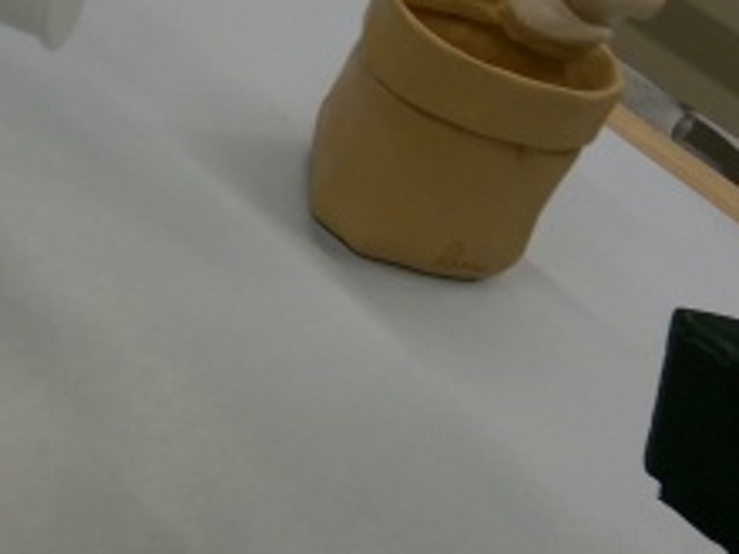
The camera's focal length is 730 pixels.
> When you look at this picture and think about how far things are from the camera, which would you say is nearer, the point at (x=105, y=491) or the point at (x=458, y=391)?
The point at (x=105, y=491)
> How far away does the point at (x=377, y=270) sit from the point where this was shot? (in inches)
9.5 in
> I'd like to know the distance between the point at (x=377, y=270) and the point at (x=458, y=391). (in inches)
1.9 in
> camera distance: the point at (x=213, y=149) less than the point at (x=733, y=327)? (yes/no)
No
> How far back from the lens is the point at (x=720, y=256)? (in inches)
13.7 in
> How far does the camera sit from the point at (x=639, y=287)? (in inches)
11.9 in
